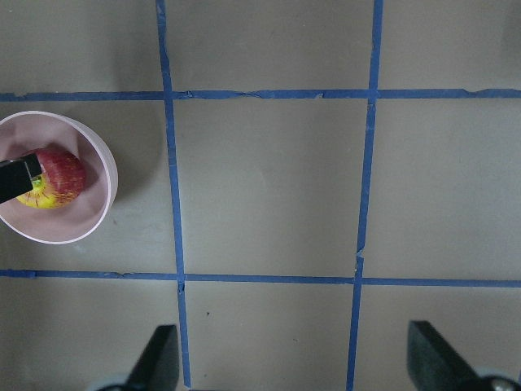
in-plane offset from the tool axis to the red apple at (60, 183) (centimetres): left 24 and up 5
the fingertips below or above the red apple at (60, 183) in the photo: below
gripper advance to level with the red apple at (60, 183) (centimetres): 26
